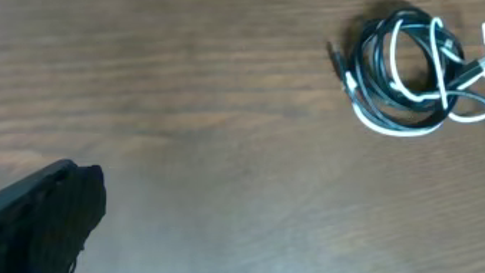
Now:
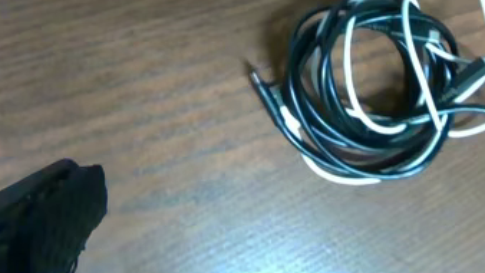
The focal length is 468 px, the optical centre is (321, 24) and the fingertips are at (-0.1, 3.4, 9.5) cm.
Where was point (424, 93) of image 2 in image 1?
[439, 81]
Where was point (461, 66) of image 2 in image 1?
[464, 67]
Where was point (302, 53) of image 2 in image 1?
[364, 39]
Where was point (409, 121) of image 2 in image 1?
[427, 95]
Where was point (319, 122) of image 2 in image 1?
[371, 84]
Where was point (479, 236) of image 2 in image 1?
[465, 193]
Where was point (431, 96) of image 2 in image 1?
[443, 83]
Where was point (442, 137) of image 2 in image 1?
[447, 116]
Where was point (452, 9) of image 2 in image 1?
[467, 40]
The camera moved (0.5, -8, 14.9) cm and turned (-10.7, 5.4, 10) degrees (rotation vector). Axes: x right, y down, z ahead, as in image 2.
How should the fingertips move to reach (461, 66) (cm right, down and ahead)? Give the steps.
Same point in image 1: (464, 67)
Lens distortion: small
Corrected for the turn = (464, 67) rotated by (10.7, -5.4, -10) degrees = (415, -42)
Disparity in y = -42 - 66 = -108 px
Pixels from centre = -42 - 24 = -66 px
Depth = (focal length × move down - pixels from centre × move ahead) / disparity = (468 × (-8) - (-66) × 14.9) / (-108) = (-3744 - (-983.4)) / (-108) = -2760.6 / (-108) = 25.6 cm
Right of the camera = (x - centre x) × depth / focal length = (461 - 321) × 25.6 / 468 = 7.7 cm
Down from the camera = (y - centre y) × depth / focal length = (66 - 24) × 25.6 / 468 = 2.3 cm
From the fingertips = (right, down, depth) - fingertips = (7.7, 2.3, 25.6) - (-0.1, 3.4, 9.5) = (7.8, -1.1, 16.1) cm
Between the fingers? no
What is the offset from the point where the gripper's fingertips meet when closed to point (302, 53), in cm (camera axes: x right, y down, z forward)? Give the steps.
Same point in image 1: (364, 39)
Lens distortion: small
Corrected for the turn = (364, 39) rotated by (10.7, -5.4, -10) degrees = (314, -52)
Disparity in y = -52 - 53 = -105 px
Pixels from centre = -52 - 24 = -76 px
Depth = (focal length × move down - pixels from centre × move ahead) / disparity = (468 × (-8) - (-76) × 14.9) / (-105) = (-3744 - (-1132.4)) / (-105) = -2611.6 / (-105) = 24.9 cm
Right of the camera = (x - centre x) × depth / focal length = (302 - 321) × 24.9 / 468 = -1.0 cm
Down from the camera = (y - centre y) × depth / focal length = (53 - 24) × 24.9 / 468 = 1.5 cm
From the fingertips = (right, down, depth) - fingertips = (-1.0, 1.5, 24.9) - (-0.1, 3.4, 9.5) = (-0.9, -1.9, 15.4) cm
Between the fingers? no
